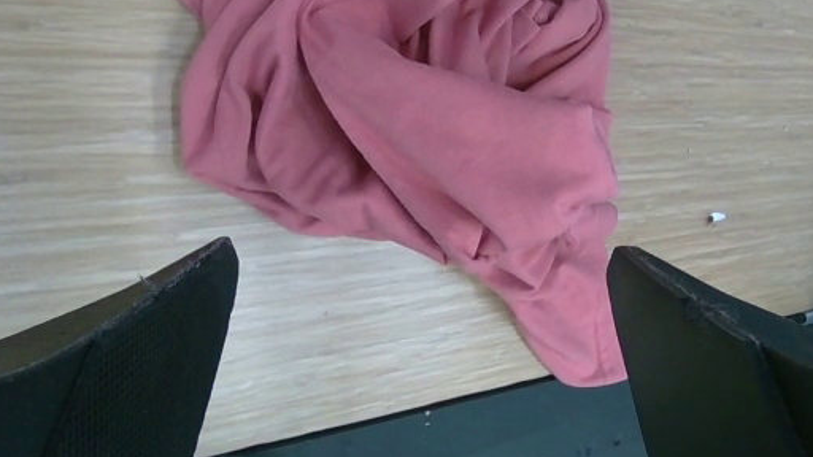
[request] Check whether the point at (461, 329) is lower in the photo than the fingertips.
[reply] yes
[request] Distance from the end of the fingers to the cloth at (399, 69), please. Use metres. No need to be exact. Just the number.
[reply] 0.15
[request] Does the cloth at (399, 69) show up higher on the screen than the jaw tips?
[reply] yes
